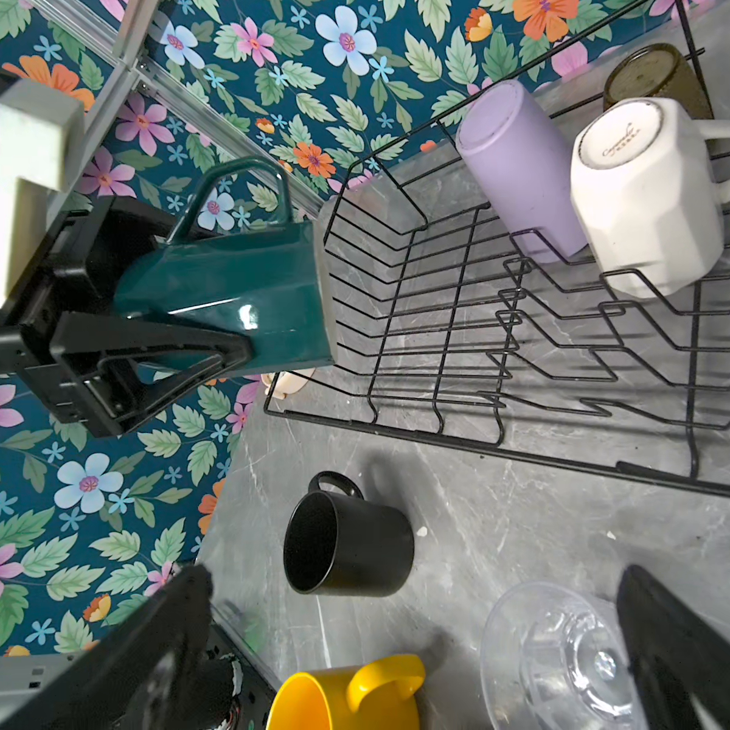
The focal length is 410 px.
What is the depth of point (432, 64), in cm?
57.3
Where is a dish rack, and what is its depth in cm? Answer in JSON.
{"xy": [497, 356], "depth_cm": 41.6}
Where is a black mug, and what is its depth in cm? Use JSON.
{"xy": [347, 536], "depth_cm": 34.7}
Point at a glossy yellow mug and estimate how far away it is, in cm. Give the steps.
Pixel: (347, 698)
Opposite edges: (277, 692), (415, 692)
Apparent span = 415 − 277 = 138 px
Real span ≈ 10.7 cm
Depth = focal length × real span ÷ apparent span = 410 × 10.7 ÷ 138 = 31.8 cm
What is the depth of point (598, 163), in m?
0.244
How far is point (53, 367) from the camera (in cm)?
18.5
